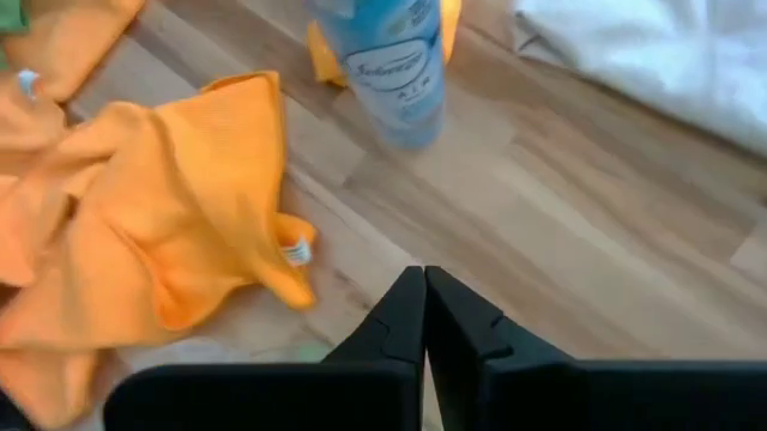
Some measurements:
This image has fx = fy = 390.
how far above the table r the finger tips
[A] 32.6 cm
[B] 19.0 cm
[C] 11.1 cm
B

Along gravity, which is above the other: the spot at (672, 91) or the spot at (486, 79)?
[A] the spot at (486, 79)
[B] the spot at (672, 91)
B

